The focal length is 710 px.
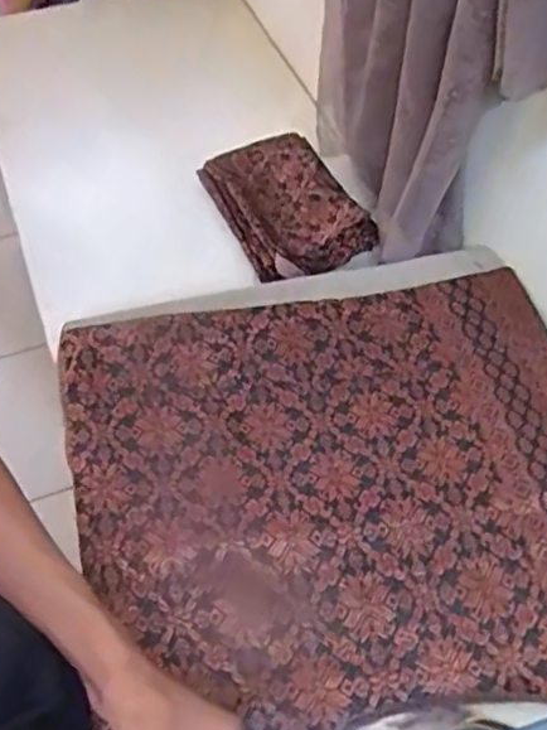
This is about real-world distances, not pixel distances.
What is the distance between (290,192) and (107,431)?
0.531 metres

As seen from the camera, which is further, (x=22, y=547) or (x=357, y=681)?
(x=357, y=681)

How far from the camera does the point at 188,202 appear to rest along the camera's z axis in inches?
56.20

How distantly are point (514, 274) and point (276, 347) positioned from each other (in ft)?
0.946

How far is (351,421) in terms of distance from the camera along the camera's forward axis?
2.266 ft

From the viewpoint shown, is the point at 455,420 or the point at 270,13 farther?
the point at 270,13

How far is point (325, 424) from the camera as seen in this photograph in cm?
68.9

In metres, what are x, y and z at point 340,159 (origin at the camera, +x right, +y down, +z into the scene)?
(0.104, -0.314, 1.098)

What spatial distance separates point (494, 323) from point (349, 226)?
0.290m

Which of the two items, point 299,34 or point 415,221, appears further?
point 299,34

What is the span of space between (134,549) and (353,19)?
0.709 m

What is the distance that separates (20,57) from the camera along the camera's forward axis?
1.434 m

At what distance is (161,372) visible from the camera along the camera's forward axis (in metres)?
0.705

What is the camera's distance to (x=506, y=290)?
79.1 cm

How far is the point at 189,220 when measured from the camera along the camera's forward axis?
1.436 metres

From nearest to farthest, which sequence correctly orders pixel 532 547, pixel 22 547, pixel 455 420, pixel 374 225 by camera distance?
pixel 22 547 → pixel 532 547 → pixel 455 420 → pixel 374 225

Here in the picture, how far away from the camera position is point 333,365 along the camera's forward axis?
2.395ft

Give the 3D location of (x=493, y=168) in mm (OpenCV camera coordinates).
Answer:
(230, -205, 745)

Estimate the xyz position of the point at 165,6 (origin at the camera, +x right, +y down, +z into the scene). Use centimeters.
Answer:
(-22.4, -74.4, 150.4)

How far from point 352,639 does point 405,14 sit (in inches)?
26.00

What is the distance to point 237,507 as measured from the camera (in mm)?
627

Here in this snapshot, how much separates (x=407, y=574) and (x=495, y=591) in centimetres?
7.5

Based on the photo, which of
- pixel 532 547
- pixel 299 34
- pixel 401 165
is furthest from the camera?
pixel 299 34
